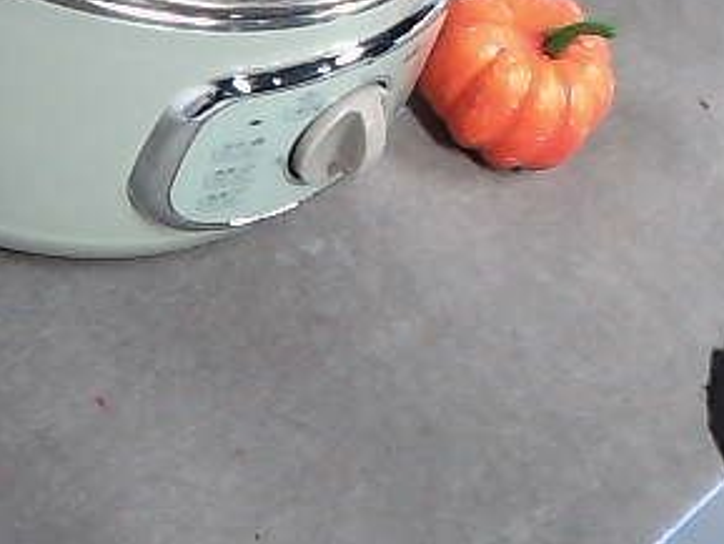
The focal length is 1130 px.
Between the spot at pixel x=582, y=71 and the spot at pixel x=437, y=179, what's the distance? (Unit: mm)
77 millimetres
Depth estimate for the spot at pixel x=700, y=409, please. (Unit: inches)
18 inches
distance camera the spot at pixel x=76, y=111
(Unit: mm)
307 millimetres
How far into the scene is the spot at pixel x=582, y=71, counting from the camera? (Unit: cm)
48 centimetres
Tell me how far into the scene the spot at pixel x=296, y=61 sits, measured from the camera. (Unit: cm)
31 centimetres
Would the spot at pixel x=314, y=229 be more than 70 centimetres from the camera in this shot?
no
